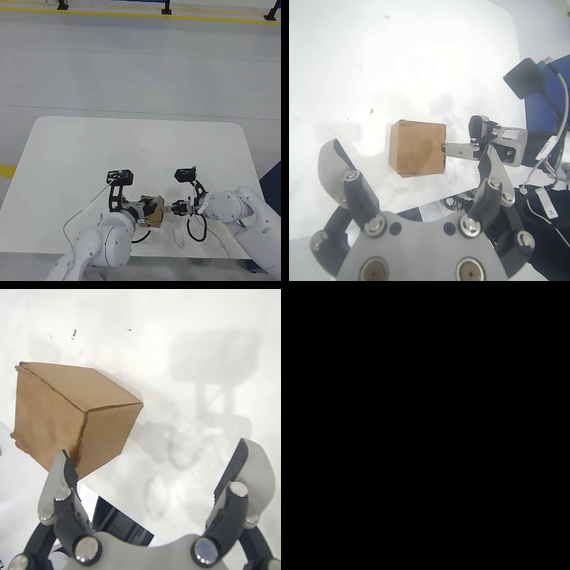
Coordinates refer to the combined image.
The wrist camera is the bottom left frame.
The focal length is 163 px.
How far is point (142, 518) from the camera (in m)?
0.223
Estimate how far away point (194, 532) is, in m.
0.192
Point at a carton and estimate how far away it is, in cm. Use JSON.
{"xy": [72, 421], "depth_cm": 10.9}
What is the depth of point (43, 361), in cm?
22.0
